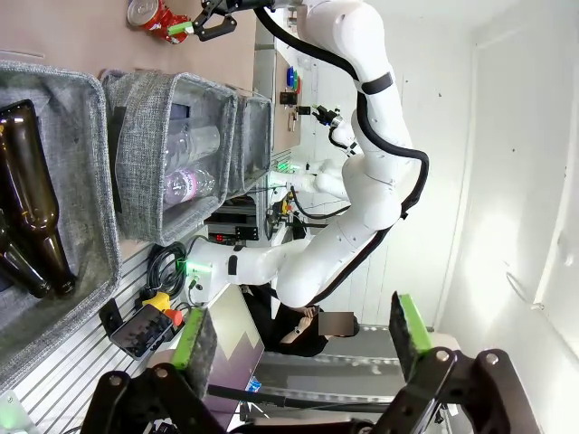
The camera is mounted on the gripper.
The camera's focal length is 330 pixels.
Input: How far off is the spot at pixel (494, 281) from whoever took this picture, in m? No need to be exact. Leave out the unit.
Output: 2.6
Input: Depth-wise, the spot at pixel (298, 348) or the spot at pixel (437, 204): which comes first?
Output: spot at pixel (298, 348)
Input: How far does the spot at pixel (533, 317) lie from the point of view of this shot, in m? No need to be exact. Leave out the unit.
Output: 1.9
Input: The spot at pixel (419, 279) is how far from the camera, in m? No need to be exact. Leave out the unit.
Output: 3.9
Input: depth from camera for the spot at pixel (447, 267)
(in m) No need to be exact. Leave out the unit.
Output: 3.8
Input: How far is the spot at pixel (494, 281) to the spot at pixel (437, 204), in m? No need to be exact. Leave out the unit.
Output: 1.2
